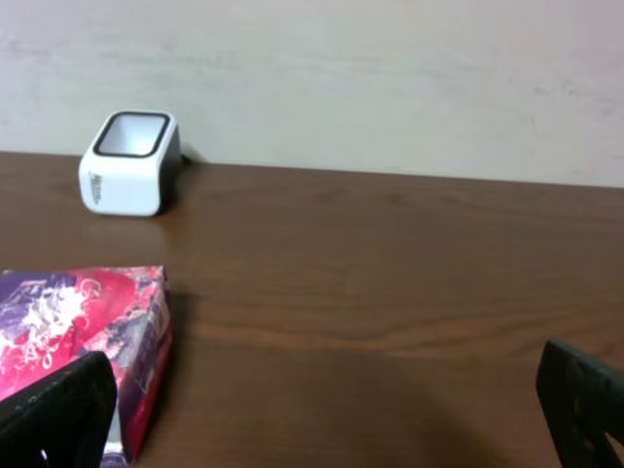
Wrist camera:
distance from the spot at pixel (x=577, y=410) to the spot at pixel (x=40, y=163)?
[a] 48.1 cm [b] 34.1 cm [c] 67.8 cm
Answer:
[c]
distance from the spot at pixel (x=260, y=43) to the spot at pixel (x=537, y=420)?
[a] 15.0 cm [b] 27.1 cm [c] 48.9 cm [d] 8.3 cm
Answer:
[c]
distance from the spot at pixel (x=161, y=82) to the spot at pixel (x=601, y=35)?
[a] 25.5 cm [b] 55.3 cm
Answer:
[b]
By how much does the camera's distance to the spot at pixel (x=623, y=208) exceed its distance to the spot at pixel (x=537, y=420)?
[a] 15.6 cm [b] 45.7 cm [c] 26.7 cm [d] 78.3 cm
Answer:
[c]
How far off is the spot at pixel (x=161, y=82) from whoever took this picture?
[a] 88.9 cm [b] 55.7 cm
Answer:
[b]
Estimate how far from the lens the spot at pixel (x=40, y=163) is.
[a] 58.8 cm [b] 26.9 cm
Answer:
[a]
